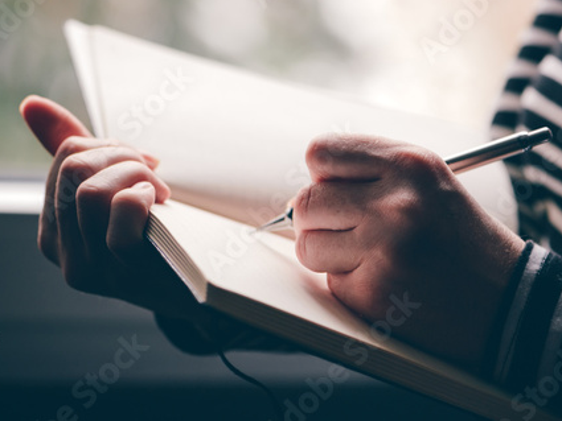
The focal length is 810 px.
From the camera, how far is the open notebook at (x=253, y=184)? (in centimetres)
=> 36.3
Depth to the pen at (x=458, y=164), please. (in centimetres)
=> 31.2
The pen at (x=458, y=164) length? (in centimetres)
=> 11.6
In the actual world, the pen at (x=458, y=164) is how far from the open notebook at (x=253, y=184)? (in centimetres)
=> 9.7
